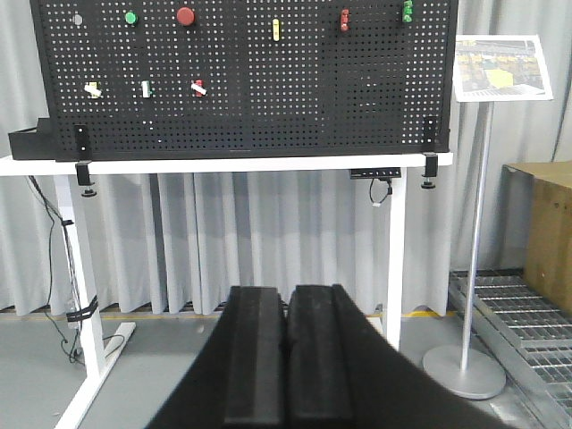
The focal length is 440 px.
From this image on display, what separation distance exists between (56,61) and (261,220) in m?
1.036

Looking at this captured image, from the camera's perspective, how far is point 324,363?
8.3cm

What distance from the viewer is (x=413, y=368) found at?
0.258 ft

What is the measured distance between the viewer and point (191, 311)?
2039 mm

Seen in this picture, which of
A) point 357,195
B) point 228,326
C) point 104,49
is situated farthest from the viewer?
point 357,195

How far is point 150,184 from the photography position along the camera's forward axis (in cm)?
186.4

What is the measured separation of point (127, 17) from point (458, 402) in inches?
43.92

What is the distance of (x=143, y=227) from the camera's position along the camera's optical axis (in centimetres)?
193.8

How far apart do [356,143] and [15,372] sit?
4.989ft

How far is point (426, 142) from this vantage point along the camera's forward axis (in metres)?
1.129

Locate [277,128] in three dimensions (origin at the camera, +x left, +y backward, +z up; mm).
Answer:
(20, -1109, 181)

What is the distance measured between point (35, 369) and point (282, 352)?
6.342 ft

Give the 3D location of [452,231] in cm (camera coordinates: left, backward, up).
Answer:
(-76.4, -202.4, -14.6)

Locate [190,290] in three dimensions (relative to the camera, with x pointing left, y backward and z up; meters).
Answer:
(0.433, -2.024, -0.413)

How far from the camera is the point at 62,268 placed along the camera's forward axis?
6.498 feet

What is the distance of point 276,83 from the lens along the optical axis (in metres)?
1.078

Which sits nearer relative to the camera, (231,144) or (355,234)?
(231,144)

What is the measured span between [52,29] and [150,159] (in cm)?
36.8

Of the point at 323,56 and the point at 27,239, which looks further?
the point at 27,239

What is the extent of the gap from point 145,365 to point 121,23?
4.099 feet

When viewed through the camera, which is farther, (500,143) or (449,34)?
(500,143)

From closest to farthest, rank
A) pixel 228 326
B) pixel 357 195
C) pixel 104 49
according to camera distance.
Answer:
pixel 228 326 → pixel 104 49 → pixel 357 195

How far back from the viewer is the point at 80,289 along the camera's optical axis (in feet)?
4.879
